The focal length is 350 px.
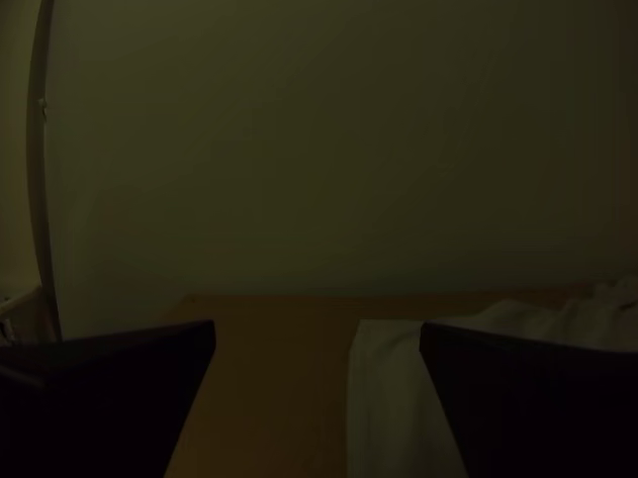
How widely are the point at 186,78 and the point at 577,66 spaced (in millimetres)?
727

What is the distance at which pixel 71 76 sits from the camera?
0.49 meters

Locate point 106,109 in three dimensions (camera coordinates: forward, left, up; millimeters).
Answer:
(511, 379, 233)

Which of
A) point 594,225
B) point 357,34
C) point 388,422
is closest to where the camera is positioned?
point 388,422

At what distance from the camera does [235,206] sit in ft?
1.83

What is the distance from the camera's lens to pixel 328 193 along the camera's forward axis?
55.2 centimetres

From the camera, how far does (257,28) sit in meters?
0.48

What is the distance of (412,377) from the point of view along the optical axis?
0.31m

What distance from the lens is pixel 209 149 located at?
533 mm

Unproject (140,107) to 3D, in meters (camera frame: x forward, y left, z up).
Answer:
(0.513, 0.306, 0.226)

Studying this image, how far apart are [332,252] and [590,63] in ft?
2.15

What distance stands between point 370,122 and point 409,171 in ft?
0.33

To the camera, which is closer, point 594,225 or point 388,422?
point 388,422

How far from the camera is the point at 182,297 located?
59.8cm

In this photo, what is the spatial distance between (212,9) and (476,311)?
63.5cm

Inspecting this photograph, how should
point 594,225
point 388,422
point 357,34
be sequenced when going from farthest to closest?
point 594,225 → point 357,34 → point 388,422

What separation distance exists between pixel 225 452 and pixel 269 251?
0.38 metres

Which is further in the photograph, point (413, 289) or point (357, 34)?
point (413, 289)

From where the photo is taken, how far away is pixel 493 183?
21.44 inches

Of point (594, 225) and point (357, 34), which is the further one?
point (594, 225)

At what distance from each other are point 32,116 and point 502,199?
93.1 cm

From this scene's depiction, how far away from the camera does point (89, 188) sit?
21.52 inches

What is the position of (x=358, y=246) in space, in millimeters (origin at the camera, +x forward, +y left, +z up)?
(573, -65, -12)
